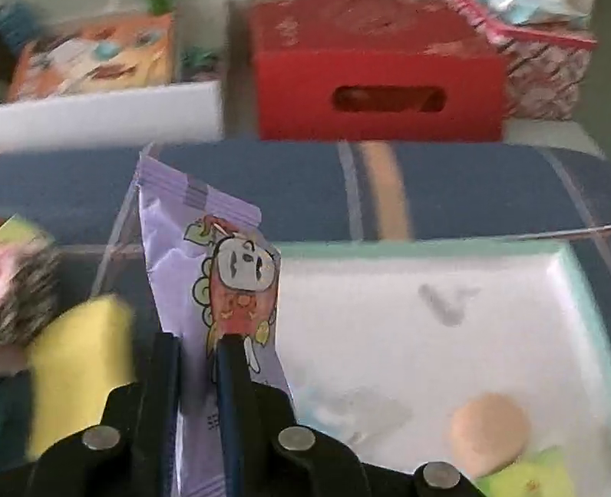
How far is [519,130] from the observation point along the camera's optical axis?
2.140 ft

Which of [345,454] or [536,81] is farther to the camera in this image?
[536,81]

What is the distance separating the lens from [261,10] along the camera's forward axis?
628 mm

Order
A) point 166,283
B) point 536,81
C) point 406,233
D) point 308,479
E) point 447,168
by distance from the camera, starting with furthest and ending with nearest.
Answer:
1. point 536,81
2. point 447,168
3. point 406,233
4. point 166,283
5. point 308,479

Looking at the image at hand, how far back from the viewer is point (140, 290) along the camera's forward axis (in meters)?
0.338

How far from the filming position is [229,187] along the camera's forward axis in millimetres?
420

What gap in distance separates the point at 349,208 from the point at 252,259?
27.9 centimetres

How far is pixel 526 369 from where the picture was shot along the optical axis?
30.0cm

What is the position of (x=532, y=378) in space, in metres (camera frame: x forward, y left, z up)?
(0.296, -0.163, -0.089)

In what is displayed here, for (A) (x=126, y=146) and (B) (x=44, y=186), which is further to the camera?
(A) (x=126, y=146)

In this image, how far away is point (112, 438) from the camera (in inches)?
2.89

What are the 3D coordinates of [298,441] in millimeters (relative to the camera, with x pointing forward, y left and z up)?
(80, 0, -34)

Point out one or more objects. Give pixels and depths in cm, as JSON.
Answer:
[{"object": "purple snack packet", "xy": [221, 288], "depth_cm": 12.6}, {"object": "green packet", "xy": [532, 488], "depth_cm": 22.2}, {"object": "yellow sponge", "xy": [79, 365], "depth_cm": 23.9}, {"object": "white tray", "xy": [582, 297], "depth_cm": 31.3}, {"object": "round peach puff", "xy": [490, 430], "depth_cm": 25.6}]

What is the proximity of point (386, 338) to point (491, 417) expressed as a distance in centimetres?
9.2

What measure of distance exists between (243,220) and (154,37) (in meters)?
0.528

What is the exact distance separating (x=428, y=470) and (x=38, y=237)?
348mm

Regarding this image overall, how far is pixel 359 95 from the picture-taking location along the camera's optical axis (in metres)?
0.556

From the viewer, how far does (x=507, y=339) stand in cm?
31.6
